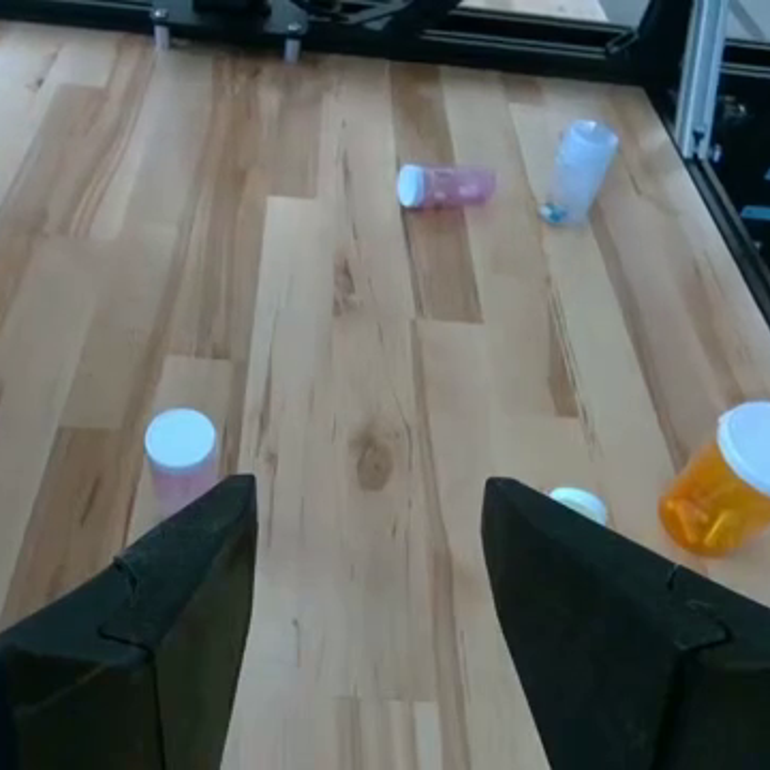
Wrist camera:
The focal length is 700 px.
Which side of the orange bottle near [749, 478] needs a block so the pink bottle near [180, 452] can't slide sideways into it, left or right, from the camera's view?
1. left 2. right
1. left

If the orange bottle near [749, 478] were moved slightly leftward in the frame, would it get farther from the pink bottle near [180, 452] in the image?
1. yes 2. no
2. no

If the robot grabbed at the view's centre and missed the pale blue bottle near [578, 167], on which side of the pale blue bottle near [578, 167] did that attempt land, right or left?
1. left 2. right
1. left

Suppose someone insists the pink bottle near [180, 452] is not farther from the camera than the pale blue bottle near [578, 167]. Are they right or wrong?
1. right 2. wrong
1. right

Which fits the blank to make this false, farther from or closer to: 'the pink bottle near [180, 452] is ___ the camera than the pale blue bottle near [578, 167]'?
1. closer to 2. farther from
2. farther from

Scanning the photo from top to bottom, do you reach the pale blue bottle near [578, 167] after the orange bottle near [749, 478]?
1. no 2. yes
1. no

